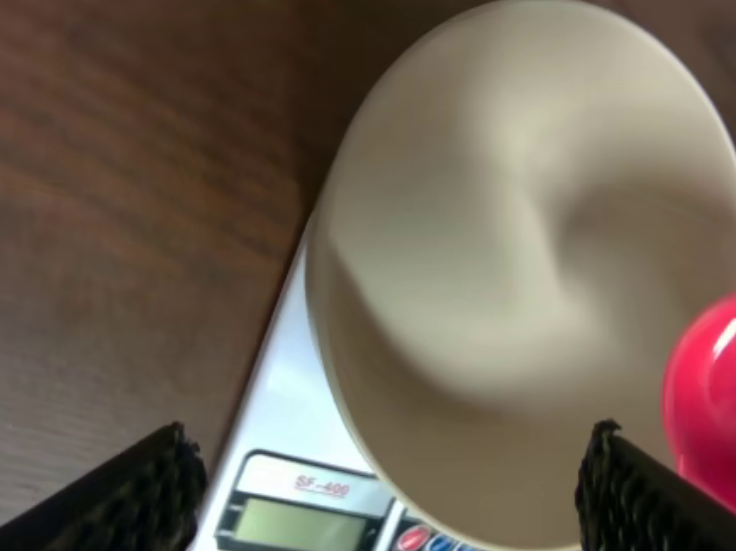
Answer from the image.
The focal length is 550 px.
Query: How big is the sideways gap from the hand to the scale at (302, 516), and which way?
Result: Left 36 mm.
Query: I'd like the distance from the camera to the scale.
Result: 217 mm.
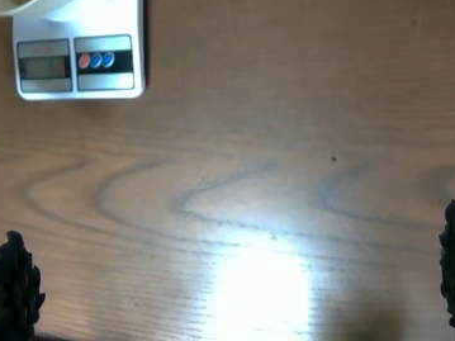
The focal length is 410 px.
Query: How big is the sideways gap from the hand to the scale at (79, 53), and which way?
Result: Left 150 mm.
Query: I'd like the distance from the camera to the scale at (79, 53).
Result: 422 mm.
